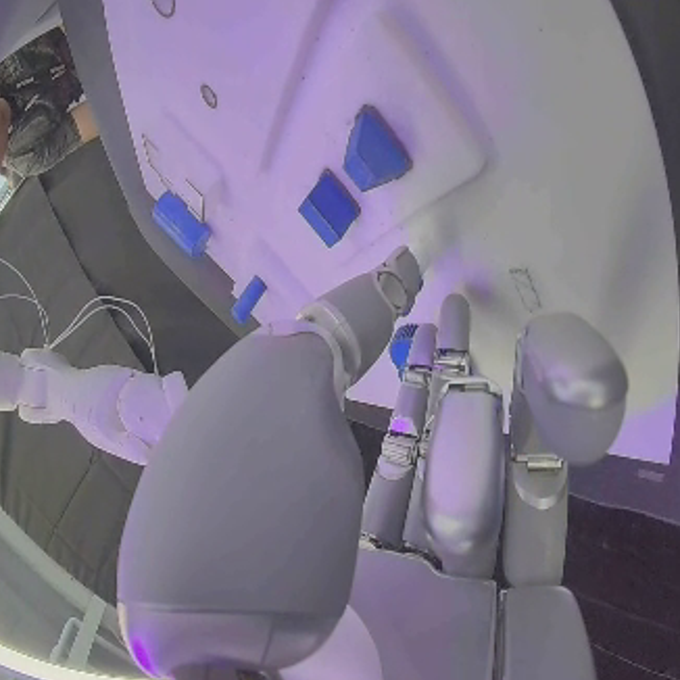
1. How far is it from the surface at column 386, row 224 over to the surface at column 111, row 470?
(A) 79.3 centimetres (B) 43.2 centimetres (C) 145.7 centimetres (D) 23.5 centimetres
(C) 145.7 centimetres
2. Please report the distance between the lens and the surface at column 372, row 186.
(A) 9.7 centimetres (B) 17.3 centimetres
(A) 9.7 centimetres
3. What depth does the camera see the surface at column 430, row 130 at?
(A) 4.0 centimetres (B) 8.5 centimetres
(B) 8.5 centimetres
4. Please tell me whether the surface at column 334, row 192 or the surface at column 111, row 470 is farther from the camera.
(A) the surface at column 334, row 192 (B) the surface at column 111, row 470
(B) the surface at column 111, row 470
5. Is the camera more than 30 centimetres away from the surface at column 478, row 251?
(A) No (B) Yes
(A) No
